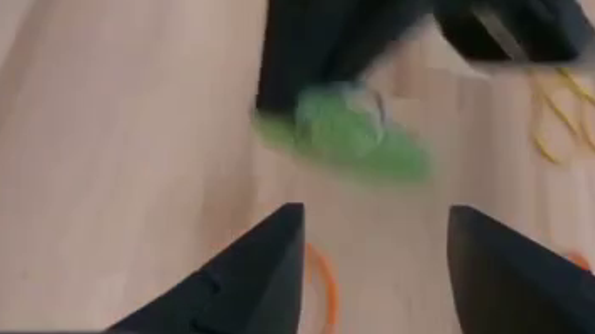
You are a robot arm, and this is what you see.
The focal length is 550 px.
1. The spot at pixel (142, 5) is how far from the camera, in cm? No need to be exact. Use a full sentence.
From the lens, the spot at pixel (142, 5) is about 32cm away.
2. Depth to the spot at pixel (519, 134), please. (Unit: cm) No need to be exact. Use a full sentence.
The z-distance from the camera to the spot at pixel (519, 134) is 32cm.
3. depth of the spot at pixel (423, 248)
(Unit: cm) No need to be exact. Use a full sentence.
From the viewpoint of this photo, the spot at pixel (423, 248) is 28cm away.
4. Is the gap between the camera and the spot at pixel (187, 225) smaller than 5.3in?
no
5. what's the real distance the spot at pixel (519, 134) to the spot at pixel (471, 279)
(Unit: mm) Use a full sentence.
The actual distance between the spot at pixel (519, 134) and the spot at pixel (471, 279) is close to 254mm.
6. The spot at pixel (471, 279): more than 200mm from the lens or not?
no
